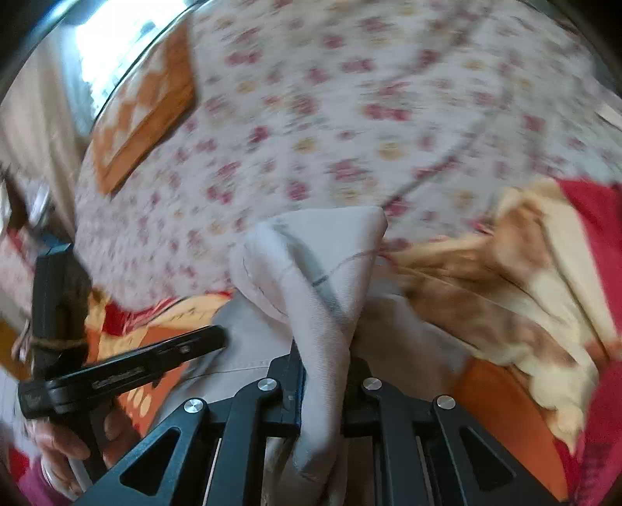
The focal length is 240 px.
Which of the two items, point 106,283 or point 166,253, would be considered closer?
point 166,253

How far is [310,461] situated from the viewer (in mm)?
64

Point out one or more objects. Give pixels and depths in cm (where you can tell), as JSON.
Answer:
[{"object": "orange checked pillow", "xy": [147, 105], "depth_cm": 27.1}, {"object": "garment", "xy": [323, 241]}]

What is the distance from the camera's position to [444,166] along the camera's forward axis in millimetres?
213

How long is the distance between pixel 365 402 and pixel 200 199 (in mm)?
370

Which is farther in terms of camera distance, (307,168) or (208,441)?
(307,168)

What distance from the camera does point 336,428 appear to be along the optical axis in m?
0.065

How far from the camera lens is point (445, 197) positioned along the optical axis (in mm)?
228

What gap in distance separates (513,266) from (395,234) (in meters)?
0.140

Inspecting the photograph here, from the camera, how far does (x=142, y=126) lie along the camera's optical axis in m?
0.294

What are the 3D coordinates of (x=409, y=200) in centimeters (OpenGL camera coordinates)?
(10.6, 8.3, -24.2)

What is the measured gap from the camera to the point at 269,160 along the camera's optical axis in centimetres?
28.6

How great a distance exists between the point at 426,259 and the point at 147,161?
19.70 inches

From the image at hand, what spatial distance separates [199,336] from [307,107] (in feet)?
0.941

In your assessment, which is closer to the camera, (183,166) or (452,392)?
(452,392)

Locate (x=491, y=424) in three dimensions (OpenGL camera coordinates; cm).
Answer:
(12.1, -10.1, -10.6)

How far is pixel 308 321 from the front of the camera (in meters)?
0.087

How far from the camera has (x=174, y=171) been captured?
34.1 cm
